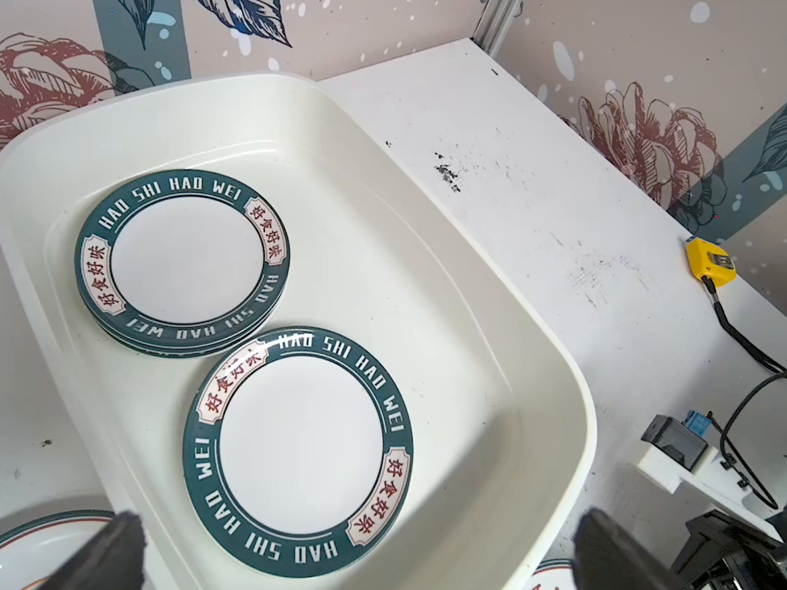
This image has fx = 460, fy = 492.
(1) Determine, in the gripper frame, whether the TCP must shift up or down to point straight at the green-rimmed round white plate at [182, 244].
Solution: It's down.
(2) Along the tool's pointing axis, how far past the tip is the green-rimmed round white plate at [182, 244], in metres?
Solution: Close to 0.328 m.
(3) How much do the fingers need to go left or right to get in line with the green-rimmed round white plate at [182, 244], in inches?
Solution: Just about 6.4 in left.
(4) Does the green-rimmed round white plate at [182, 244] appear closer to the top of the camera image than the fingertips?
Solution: Yes.
